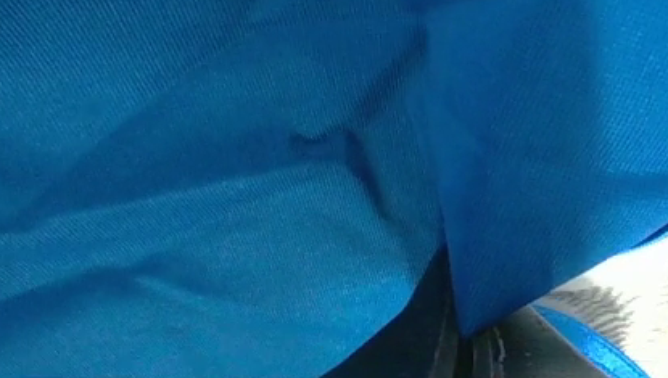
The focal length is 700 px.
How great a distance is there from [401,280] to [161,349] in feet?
0.168

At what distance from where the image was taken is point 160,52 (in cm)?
11.7

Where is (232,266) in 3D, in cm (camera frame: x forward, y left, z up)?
(14.5, 1.9, -1.5)

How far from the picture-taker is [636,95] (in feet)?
0.446

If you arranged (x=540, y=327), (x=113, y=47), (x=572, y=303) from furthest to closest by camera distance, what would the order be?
1. (x=572, y=303)
2. (x=113, y=47)
3. (x=540, y=327)

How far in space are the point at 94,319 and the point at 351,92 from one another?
0.067 meters

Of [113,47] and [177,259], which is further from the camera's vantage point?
[177,259]

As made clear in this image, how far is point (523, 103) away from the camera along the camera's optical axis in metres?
0.132

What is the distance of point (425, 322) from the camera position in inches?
3.91

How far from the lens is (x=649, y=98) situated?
0.137m

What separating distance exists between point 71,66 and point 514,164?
0.079 m

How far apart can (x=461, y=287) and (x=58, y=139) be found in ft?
0.225

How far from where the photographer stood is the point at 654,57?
132 mm

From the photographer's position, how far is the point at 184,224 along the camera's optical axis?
5.36 inches

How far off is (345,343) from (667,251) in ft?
0.325

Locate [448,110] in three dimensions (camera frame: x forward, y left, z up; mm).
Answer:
(131, -22, 15)

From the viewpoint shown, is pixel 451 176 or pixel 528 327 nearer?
pixel 528 327

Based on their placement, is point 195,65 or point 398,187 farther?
point 398,187

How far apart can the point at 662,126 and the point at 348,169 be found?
0.068 metres

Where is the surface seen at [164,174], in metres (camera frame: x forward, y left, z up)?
(0.129, 0.029, 0.003)

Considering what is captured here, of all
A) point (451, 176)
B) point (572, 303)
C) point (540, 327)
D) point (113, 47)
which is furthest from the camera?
point (572, 303)

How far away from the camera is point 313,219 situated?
14.2 centimetres

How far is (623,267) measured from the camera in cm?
19.0
